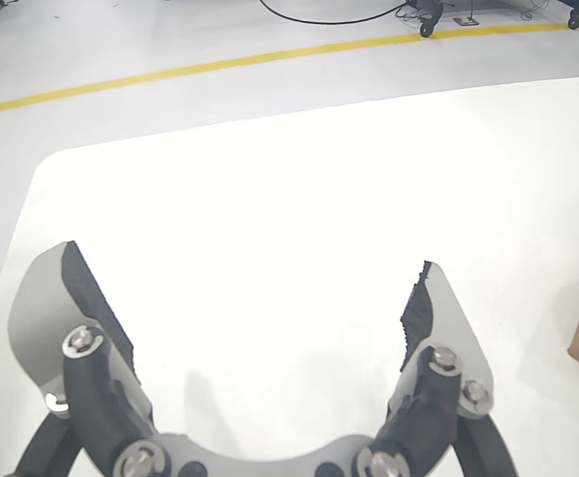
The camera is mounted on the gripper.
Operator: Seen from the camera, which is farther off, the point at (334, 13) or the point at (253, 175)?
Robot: The point at (334, 13)
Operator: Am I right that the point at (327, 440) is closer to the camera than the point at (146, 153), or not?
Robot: Yep
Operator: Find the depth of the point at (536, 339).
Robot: 22.3 cm
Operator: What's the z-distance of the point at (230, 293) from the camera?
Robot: 23.9 cm
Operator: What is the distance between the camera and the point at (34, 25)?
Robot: 234.5 cm
